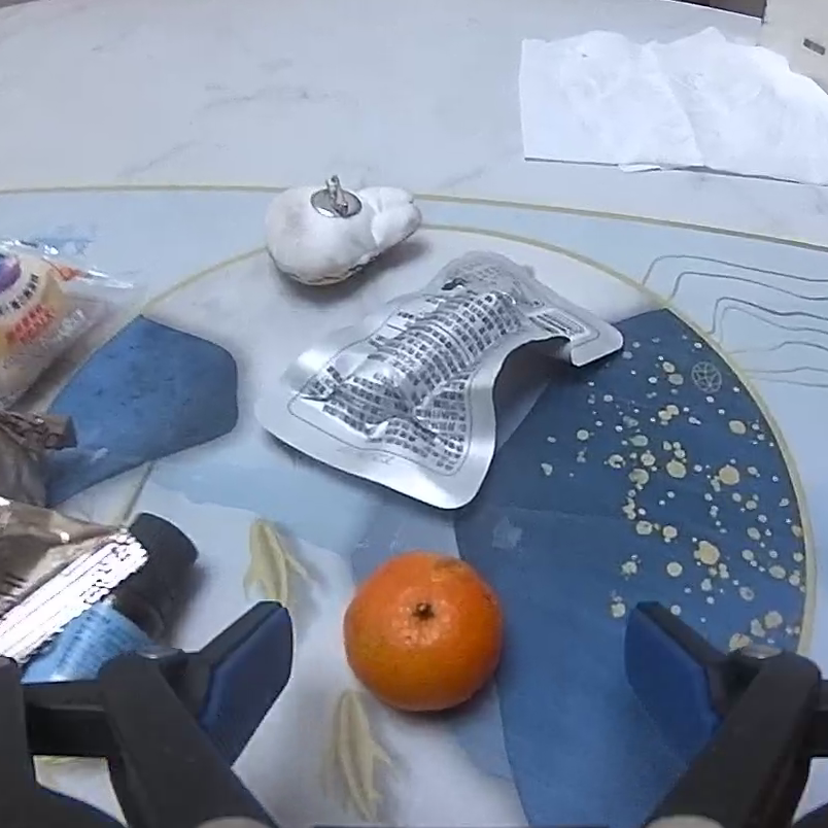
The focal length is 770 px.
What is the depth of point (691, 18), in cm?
45.8
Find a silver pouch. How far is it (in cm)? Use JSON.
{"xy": [389, 401], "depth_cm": 22.5}
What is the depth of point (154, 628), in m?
0.178
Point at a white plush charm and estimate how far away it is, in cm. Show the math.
Pixel: (326, 234)
Endpoints: (267, 249), (415, 204)
Size in the image = √((415 − 267)² + (249 − 204)²) = 155 px
True size ≈ 5.7 cm
Depth = focal length × true size ÷ size in the image = 770 × 5.7 ÷ 155 = 28.3 cm
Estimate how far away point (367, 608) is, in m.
0.170
